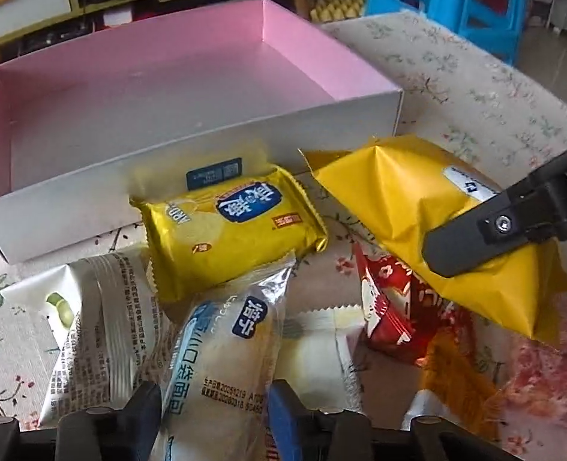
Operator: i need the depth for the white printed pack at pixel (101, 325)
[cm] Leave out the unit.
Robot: 15.2
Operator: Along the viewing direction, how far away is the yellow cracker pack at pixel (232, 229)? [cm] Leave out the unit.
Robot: 20.5
